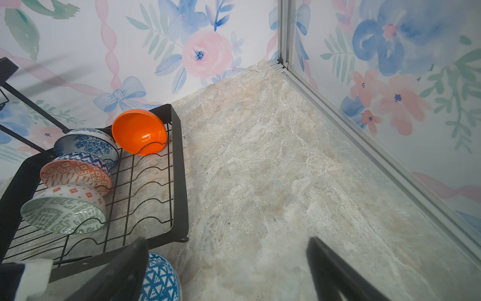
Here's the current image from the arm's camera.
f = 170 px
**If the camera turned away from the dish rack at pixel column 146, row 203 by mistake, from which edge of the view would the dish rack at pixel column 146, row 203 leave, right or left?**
Left.

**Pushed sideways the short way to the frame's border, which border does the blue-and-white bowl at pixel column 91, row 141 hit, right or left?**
Left.

